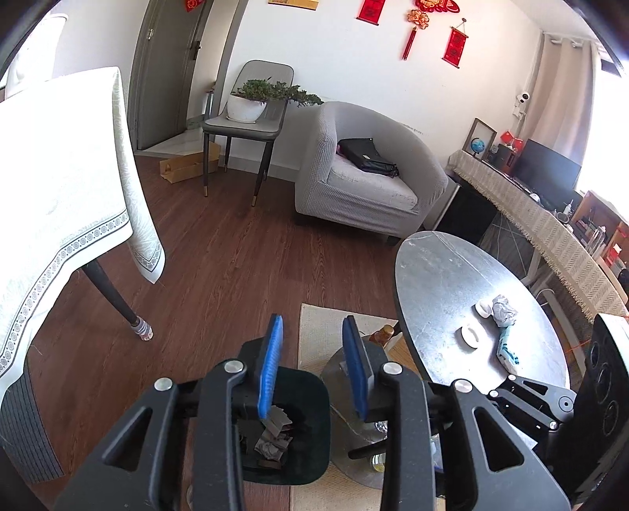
Prompt: what is distance of the round grey desk @ (444, 282) to the camera
[millimeters] A rough figure will do. Number only.
Response: 330

Prompt: How far into the scene is the white-and-teal wrapper @ (508, 352), counting from the camera (millimeters)? A rough figure will do. Number only.
Response: 222

Prompt: Find the depth of the potted plant @ (252, 102). [millimeters] A rough figure will do. Number only.
Response: 1015

Prompt: Depth to the grey armchair @ (365, 176), please. [millimeters] A rough figure will do. Number only.
Response: 1089

Prompt: What depth does the camera see the point at (504, 181) at (millimeters)? A rough figure will do. Number only.
Response: 998

Prompt: Guess how far the crumpled paper ball @ (503, 311) is from the lens. [millimeters] A rough figure will do. Number only.
Response: 277

Prompt: Give the depth of the amber cap @ (388, 329) relative to the camera. [millimeters] A rough figure will do. Number only.
Response: 578

